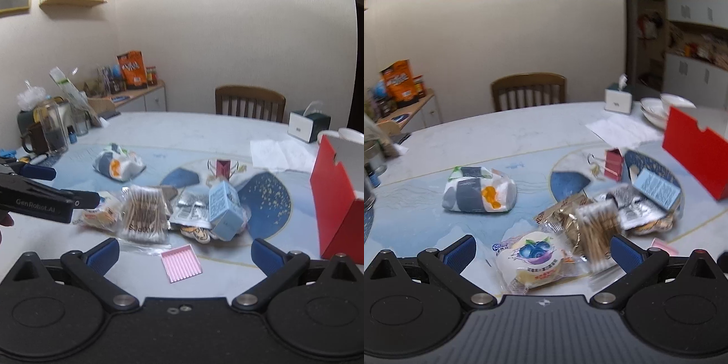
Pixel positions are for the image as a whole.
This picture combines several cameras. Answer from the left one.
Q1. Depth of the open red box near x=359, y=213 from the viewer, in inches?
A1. about 7.0 in

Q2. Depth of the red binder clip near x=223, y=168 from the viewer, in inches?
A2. about 13.6 in

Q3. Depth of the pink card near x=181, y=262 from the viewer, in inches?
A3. about 10.1 in

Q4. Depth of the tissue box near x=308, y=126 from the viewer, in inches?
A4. about 20.2 in

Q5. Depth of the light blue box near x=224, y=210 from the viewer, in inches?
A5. about 9.7 in

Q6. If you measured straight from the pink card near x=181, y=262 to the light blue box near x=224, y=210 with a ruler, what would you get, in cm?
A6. about 8.7 cm

